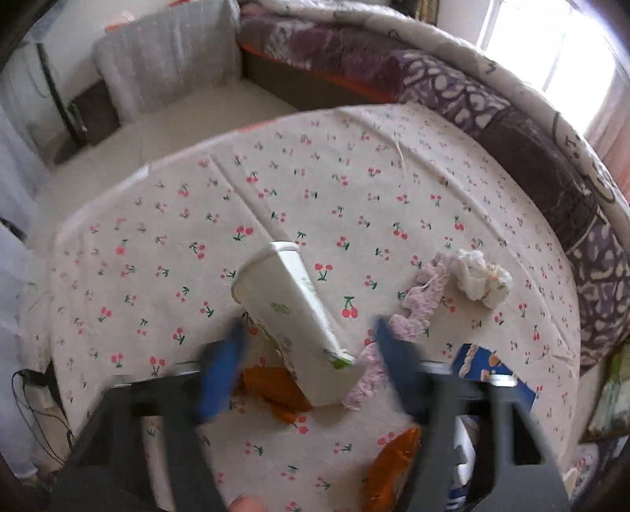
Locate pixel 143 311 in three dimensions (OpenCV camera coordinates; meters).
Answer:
(-0.138, 0.042, 0.163)

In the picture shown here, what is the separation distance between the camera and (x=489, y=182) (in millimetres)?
262

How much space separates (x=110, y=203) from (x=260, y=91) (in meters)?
0.963

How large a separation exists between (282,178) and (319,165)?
0.044 metres

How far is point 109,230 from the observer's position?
0.195m

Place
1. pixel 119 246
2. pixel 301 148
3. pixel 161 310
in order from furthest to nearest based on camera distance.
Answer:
1. pixel 301 148
2. pixel 119 246
3. pixel 161 310

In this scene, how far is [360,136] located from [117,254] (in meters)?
0.309

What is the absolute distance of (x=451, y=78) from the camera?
32.1cm

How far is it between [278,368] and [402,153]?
269 mm

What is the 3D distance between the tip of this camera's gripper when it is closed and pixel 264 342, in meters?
0.051

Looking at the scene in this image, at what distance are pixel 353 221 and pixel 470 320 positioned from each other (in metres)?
0.141

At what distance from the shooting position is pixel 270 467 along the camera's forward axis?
4.70 inches

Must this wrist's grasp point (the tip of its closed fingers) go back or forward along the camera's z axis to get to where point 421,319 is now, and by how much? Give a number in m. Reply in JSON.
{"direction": "forward", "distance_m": 0.034}

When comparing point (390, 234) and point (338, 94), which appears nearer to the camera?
point (390, 234)

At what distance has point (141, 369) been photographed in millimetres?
141

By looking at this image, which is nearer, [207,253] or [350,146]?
[207,253]

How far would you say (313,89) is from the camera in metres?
0.633

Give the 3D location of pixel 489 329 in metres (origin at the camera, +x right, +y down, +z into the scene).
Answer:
(0.165, 0.063, 0.173)

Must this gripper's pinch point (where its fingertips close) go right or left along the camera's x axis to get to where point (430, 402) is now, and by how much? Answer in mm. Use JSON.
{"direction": "right", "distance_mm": 39}

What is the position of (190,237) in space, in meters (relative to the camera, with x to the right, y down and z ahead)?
(-0.107, -0.021, 0.198)

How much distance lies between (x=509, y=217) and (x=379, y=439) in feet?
0.968

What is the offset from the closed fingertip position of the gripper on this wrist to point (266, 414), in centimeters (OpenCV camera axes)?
(-3.0, 6.9, 0.9)

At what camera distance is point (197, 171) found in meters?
0.237

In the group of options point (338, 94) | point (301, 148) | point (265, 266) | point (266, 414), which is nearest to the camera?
point (265, 266)

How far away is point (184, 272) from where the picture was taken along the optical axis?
183 millimetres

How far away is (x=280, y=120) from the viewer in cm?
29.2

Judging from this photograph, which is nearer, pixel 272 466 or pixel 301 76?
pixel 272 466
